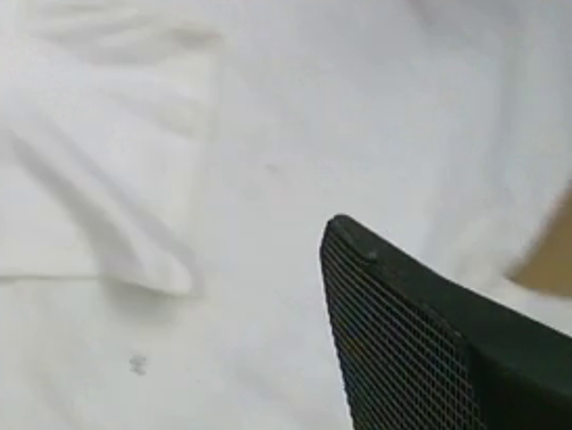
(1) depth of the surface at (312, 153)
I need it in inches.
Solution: 19.0
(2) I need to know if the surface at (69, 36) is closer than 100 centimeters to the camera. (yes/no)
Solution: yes
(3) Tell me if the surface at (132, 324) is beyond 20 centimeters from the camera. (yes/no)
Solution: yes
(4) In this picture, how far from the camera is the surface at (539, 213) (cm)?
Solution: 49.8
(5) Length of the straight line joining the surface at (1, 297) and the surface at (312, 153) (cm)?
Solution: 19.3
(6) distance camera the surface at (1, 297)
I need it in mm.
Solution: 415
